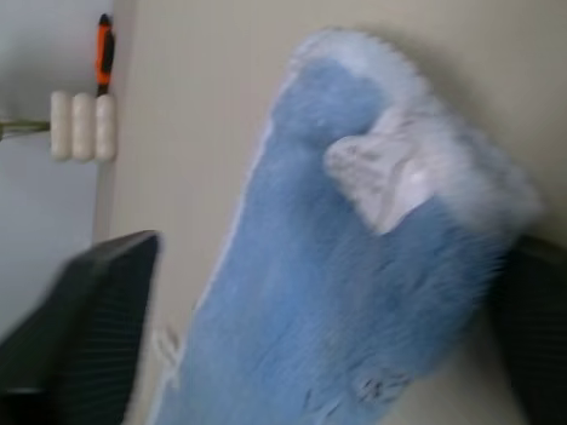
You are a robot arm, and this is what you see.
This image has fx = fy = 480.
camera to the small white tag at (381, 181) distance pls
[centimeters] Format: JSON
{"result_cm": 9.6}
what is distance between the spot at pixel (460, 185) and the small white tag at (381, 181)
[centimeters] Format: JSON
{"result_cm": 1.9}
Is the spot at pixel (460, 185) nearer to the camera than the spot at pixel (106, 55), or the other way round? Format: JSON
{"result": "spot at pixel (460, 185)"}
